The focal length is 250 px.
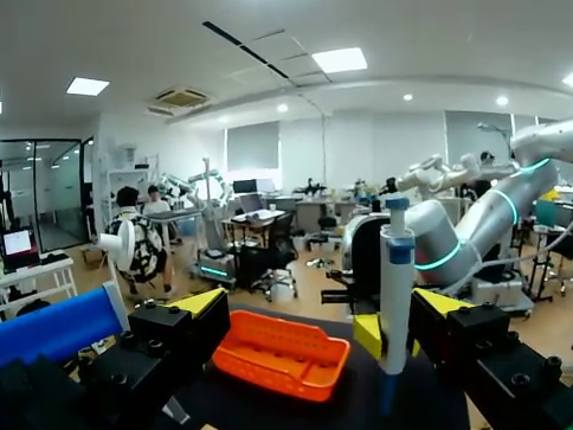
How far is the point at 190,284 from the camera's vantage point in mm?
2713

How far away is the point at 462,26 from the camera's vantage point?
143.3 centimetres

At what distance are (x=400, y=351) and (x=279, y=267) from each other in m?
2.258

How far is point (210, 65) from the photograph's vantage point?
2.652m

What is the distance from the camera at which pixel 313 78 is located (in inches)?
130.45

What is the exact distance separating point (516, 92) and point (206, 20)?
14.332 ft

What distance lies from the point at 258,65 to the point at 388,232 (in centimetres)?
330.5

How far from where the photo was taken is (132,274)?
190.2 cm

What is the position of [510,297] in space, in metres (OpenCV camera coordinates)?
(1.770, 0.721, 1.340)

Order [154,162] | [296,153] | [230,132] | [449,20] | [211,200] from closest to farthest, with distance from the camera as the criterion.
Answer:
1. [449,20]
2. [211,200]
3. [154,162]
4. [296,153]
5. [230,132]

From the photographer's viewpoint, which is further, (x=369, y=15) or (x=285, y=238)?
(x=285, y=238)

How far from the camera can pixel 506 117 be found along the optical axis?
3.451 metres

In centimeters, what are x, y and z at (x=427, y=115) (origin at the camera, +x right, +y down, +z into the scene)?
(279.7, -199.1, 417.0)

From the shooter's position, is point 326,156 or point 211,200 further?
point 326,156

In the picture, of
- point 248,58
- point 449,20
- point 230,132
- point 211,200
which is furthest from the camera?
point 230,132

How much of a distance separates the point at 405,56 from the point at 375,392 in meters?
3.254

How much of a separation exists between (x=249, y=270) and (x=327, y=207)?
79.56 inches

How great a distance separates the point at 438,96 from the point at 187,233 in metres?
5.585

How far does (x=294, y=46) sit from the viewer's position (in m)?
2.343

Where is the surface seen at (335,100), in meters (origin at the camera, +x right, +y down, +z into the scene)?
(0.832, -2.026, 4.046)

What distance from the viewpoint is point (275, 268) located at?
237.6cm

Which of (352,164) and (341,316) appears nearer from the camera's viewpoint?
(341,316)

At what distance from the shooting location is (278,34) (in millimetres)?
2074
